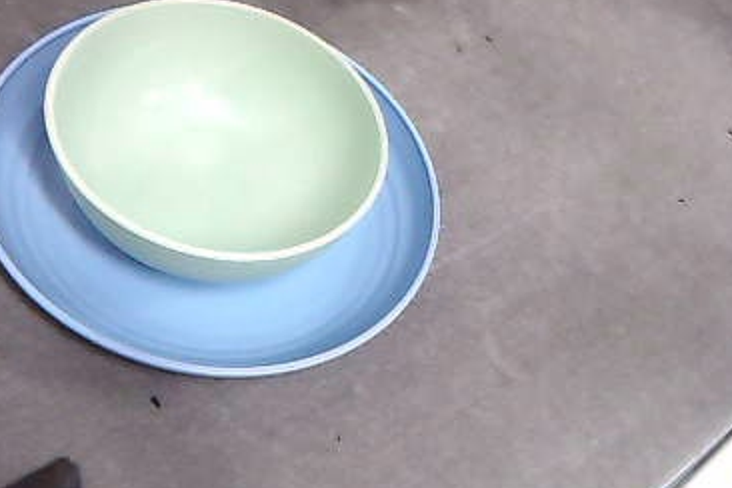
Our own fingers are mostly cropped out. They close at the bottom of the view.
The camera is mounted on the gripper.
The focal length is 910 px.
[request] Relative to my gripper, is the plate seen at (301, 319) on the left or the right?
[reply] Looks like left.
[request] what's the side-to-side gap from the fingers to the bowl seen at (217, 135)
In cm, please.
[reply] 9.9 cm to the left or so.
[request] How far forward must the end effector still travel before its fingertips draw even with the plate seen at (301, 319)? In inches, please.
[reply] Around 10.0 in forward.
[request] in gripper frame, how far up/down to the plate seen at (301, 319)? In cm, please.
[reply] Move the gripper 9.0 cm down.
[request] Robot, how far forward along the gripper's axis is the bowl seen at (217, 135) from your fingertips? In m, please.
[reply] Roughly 0.323 m.
